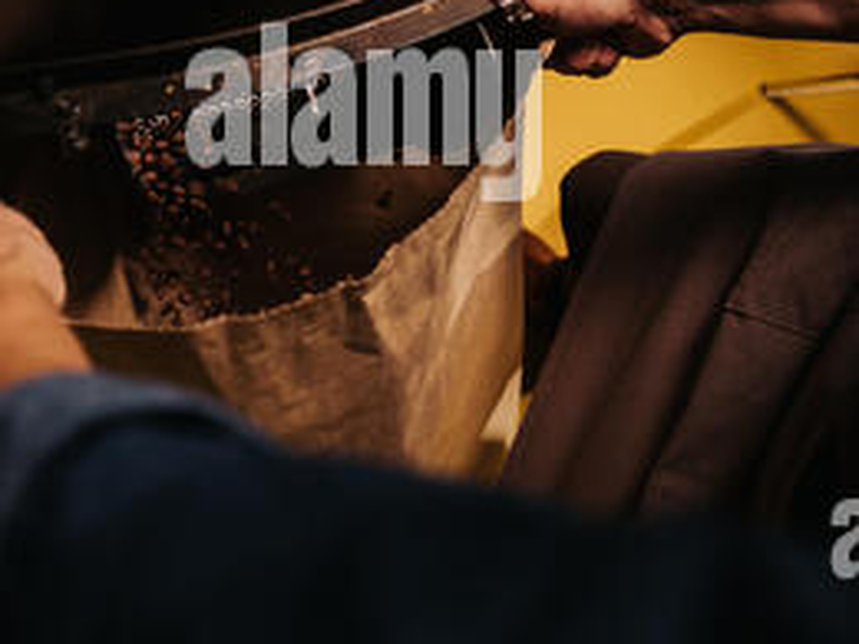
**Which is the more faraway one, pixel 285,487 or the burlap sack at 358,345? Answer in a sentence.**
That would be the burlap sack at 358,345.

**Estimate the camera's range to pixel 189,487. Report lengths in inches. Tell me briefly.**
Roughly 24.4 inches.

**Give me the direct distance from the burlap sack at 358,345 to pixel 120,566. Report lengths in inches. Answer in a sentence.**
I'd say 25.2 inches.

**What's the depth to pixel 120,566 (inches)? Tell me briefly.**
Maybe 23.9 inches.

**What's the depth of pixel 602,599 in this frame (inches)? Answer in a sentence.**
Its depth is about 22.8 inches.

